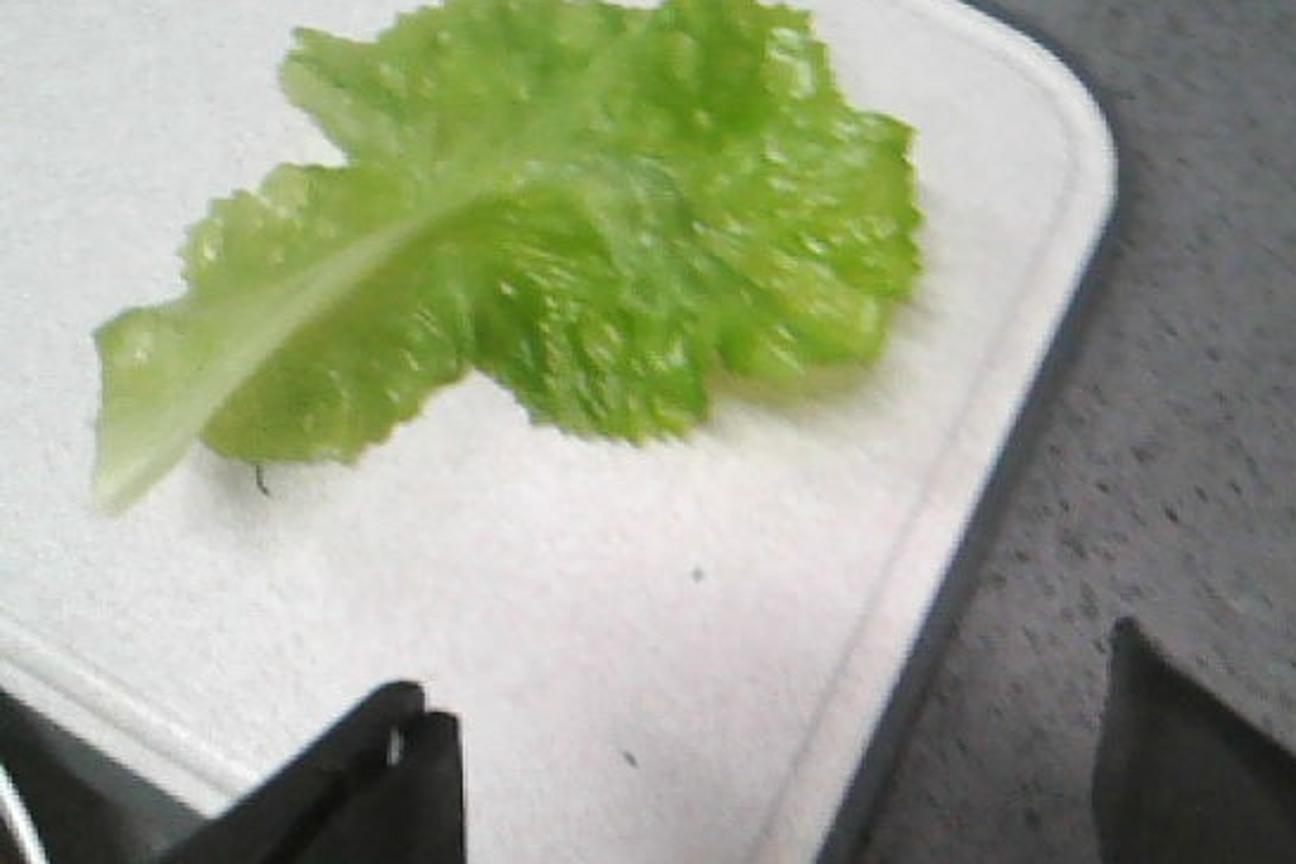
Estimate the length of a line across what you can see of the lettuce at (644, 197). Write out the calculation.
Actual size ~ 13.9 cm
Opposite edges: (184, 258), (909, 162)
Size in pixels = sqrt((909 - 184)**2 + (258 - 162)**2) = 731 px
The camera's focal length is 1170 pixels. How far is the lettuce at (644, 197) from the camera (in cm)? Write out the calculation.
Depth = focal length * actual size / size in pixels = 1170 * 13.9 / 731 = 22.2 cm
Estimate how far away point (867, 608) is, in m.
0.22
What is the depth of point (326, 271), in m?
0.21
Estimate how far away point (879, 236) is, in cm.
23.3
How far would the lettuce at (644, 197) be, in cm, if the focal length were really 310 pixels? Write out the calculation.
Depth = focal length * actual size / size in pixels = 310 * 13.9 / 731 = 5.9 cm
